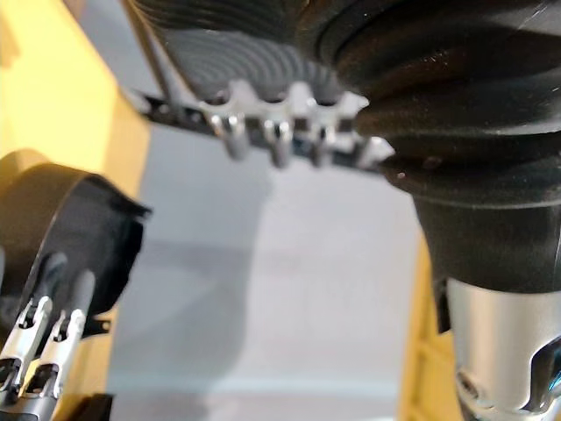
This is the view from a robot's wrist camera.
> So how far away from us is the spot at 522,266 in this picture? Roughly is fine.
2 inches
> Tell me the distance between the camera and the spot at 436,31. Roughly is fine.
2 inches
> Find the depth of the spot at 256,70. Roughly is fine.
3 inches
> Are the camera and the spot at 235,337 more than 10 inches apart?
yes
> I need the actual distance from the spot at 272,24 to the spot at 235,337, not the on-screen one. Roughly is fine.
34 inches
